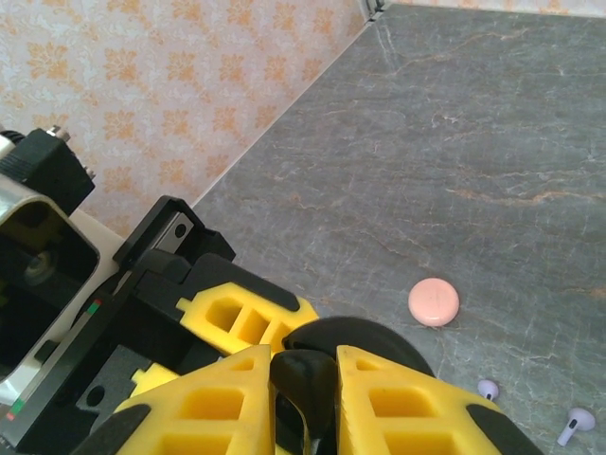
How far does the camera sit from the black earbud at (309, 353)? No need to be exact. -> 9 cm
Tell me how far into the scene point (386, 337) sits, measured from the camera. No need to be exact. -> 10 cm
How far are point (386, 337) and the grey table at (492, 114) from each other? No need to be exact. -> 47 cm
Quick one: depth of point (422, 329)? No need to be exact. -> 38 cm
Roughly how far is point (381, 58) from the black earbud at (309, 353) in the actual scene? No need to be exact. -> 66 cm
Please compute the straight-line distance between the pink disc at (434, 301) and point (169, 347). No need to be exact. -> 29 cm
